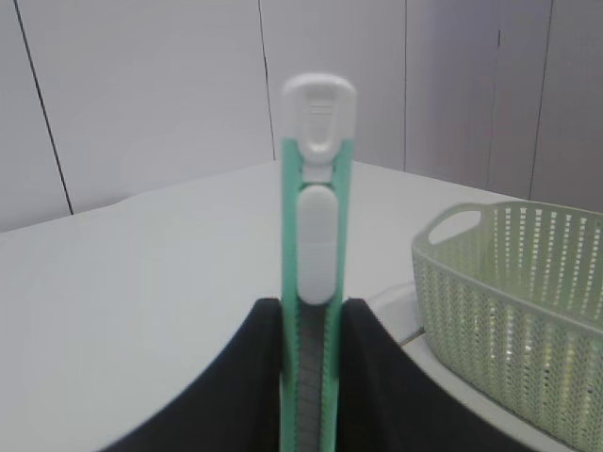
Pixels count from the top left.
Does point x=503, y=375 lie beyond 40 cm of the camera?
No
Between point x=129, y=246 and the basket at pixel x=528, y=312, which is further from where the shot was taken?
Point x=129, y=246
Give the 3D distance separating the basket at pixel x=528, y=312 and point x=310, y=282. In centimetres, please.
20.4 cm
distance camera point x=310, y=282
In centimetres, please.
10.2 cm
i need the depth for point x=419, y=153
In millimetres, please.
1238 mm
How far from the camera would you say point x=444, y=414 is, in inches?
2.8 in
